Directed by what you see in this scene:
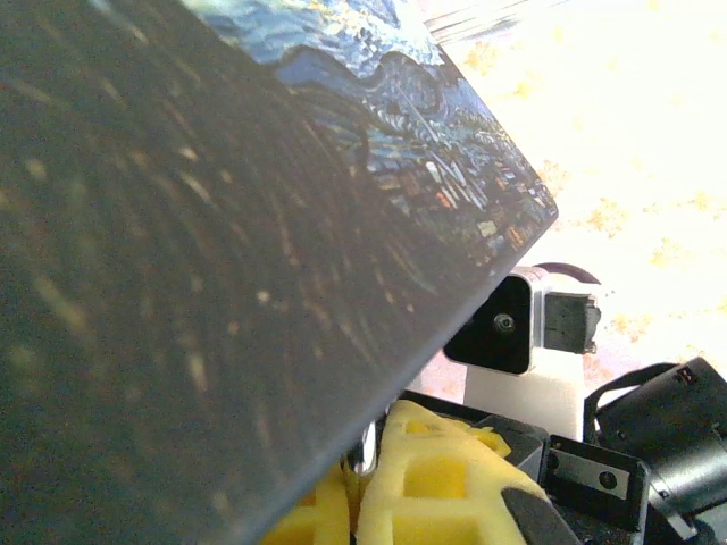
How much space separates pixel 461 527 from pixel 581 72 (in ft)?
2.413

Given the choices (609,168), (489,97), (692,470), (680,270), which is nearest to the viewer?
(692,470)

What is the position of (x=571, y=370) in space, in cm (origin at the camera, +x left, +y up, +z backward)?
(-8.6, -3.9, -17.8)

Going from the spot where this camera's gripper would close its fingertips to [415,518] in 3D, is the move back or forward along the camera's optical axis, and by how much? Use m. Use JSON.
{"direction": "back", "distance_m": 0.035}

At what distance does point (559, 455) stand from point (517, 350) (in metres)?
0.042

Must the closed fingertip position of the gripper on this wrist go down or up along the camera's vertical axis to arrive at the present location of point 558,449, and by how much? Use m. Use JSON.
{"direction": "down", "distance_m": 0.033}

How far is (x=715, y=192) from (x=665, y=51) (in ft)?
0.677

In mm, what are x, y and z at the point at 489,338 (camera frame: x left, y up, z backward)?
(-54, -27, -183)

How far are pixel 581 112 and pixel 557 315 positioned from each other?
57.7 cm

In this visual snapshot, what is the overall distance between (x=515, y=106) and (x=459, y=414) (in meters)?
0.608

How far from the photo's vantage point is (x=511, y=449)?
0.146 metres

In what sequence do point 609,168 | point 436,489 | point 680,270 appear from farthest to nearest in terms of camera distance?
point 609,168
point 680,270
point 436,489

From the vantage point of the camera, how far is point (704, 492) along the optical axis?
197 millimetres

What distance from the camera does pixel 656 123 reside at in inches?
23.79

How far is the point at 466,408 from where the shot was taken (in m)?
0.183

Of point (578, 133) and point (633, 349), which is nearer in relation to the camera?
point (633, 349)

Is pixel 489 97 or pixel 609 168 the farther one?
pixel 489 97

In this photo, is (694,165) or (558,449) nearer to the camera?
(558,449)

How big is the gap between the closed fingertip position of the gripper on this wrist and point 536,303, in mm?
107

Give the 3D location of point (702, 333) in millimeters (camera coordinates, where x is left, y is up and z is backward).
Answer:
(-439, -76, -564)

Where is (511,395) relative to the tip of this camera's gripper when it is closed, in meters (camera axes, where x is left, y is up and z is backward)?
(-0.064, -0.017, -0.096)

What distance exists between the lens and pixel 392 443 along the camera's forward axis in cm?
7.8

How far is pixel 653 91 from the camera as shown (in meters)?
0.609

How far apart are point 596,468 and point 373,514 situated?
0.139m

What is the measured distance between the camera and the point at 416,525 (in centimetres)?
5.8

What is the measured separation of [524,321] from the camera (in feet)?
0.569

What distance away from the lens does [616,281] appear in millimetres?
602
